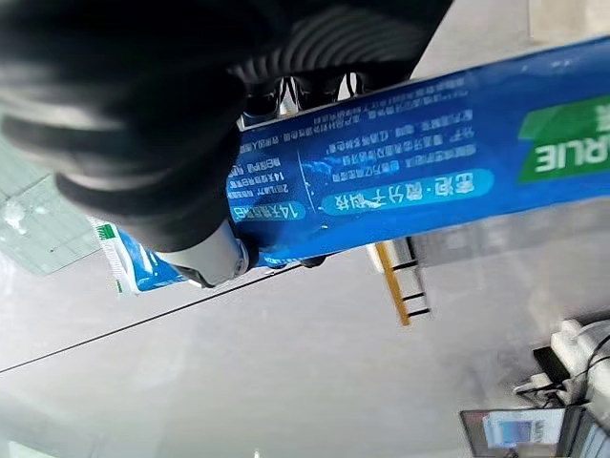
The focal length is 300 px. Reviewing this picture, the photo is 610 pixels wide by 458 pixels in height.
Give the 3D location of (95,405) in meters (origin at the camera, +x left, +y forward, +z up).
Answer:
(0.594, 0.810, -0.504)

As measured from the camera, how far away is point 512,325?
2.247ft

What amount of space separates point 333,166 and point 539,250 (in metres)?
0.611

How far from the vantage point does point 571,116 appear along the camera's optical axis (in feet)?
0.287

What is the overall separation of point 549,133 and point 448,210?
0.033m

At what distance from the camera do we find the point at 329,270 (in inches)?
23.58

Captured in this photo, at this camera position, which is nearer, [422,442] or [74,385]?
[74,385]

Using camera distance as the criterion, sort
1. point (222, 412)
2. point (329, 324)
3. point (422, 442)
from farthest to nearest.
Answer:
1. point (422, 442)
2. point (222, 412)
3. point (329, 324)

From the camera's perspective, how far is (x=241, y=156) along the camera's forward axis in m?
0.097

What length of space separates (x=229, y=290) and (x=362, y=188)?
523 mm

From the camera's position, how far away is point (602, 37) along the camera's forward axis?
0.083 metres

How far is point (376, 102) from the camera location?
0.098m

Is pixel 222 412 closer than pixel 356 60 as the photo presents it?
No

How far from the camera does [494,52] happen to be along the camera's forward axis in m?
0.377

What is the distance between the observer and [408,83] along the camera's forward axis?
95 mm

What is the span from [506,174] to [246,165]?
0.081 metres

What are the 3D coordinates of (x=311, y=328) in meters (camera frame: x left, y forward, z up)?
(-0.015, 0.678, -0.227)

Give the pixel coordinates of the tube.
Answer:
(410,191)
